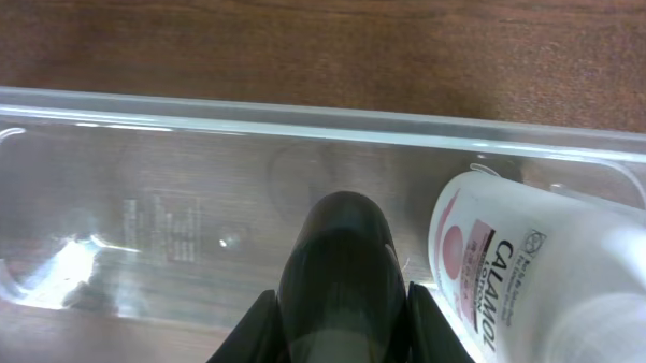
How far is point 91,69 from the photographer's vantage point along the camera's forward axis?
181mm

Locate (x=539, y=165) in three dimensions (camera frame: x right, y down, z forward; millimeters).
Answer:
(105, -8, 168)

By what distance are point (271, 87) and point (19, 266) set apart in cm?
18.4

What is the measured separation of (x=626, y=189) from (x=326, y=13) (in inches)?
6.61

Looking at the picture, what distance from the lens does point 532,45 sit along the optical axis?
0.16 metres

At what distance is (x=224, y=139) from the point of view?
180 mm

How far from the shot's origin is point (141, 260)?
0.640 ft

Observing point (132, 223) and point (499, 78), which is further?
point (132, 223)

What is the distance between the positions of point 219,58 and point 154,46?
3.5 cm

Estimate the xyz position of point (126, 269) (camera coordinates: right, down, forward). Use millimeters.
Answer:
(-112, 50, 197)

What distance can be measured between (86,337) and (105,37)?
174 millimetres

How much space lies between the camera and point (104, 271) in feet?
0.65

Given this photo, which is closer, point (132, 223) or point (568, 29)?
point (568, 29)

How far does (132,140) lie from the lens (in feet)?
0.60

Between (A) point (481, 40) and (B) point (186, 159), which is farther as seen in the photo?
(B) point (186, 159)

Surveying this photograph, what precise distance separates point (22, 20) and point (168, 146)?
9.9cm

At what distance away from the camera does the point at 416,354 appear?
2.68 inches

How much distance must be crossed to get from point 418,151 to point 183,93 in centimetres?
12.3

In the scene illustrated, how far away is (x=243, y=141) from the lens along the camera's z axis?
0.18 meters

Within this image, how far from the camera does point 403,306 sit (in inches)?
3.24

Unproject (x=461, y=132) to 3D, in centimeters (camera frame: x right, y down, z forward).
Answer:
(6.7, -2.4, 16.9)
